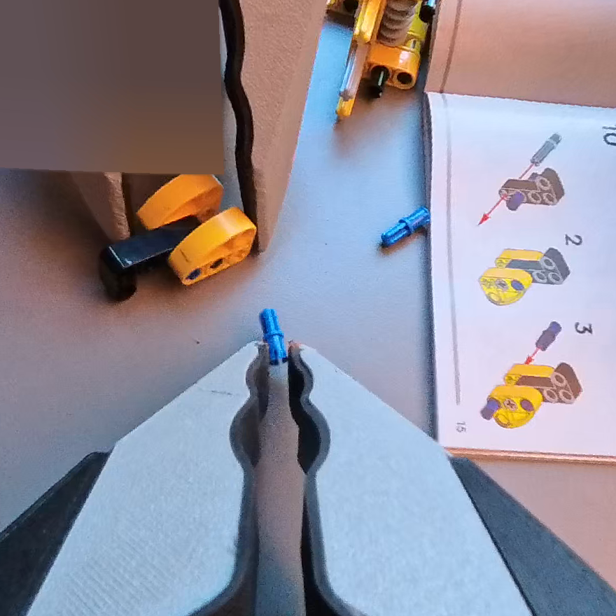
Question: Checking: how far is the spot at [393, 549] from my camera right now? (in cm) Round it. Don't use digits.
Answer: seven centimetres

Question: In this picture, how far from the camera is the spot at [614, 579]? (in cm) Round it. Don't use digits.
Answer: fourteen centimetres

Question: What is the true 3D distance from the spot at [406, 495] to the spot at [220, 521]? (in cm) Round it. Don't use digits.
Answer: three centimetres

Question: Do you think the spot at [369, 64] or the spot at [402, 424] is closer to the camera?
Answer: the spot at [402, 424]

